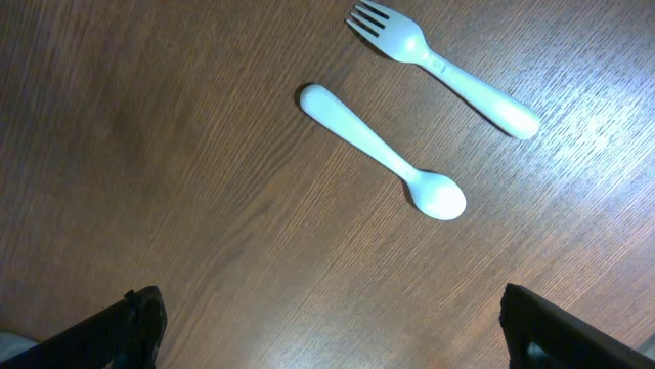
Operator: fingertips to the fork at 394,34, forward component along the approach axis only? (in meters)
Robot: 0.167
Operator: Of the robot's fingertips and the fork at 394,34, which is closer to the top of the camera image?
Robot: the fork at 394,34
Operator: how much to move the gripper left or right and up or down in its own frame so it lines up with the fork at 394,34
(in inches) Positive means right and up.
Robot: [1.8, 2.7]
